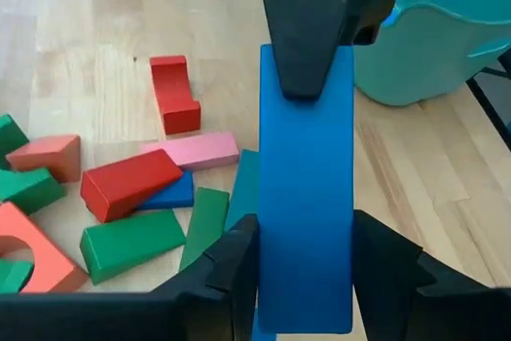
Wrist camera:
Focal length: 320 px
The range from the camera to the blue bar near x=305, y=128 is 4 inches.
Relative to the camera, the green bar near x=122, y=243 sits at a depth of 8 inches.
